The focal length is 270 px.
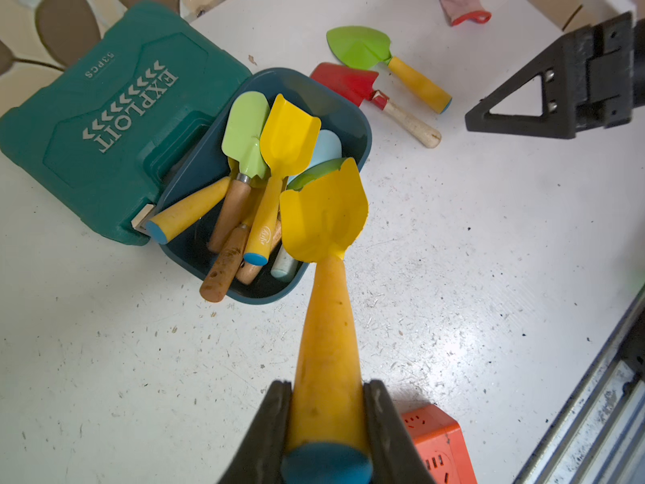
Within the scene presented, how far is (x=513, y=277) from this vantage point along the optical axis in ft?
1.15

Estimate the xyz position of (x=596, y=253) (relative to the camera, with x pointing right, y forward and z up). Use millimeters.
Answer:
(379, 366, -14)

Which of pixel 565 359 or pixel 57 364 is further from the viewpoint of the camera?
pixel 565 359

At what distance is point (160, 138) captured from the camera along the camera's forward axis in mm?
308

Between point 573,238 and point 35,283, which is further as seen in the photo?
point 573,238

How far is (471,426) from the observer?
31.0 centimetres

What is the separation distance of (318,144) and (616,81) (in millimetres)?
272

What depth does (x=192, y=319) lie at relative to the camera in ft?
1.05

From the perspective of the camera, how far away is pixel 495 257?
14.03 inches

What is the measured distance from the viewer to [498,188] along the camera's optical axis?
1.243 feet

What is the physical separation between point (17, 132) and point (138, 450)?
0.34m

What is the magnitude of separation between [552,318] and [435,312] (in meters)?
0.16

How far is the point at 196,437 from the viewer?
0.29 meters

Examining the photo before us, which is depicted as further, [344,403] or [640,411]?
[640,411]

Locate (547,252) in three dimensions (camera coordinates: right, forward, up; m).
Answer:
(0.307, 0.362, -0.013)

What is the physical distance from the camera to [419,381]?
318 millimetres

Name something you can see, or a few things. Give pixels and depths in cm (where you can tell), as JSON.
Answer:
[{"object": "yellow shovel", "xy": [324, 214]}, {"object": "green EXPLOIT case", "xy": [109, 113], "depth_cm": 30.8}]

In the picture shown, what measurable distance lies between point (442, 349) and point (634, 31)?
0.30 metres
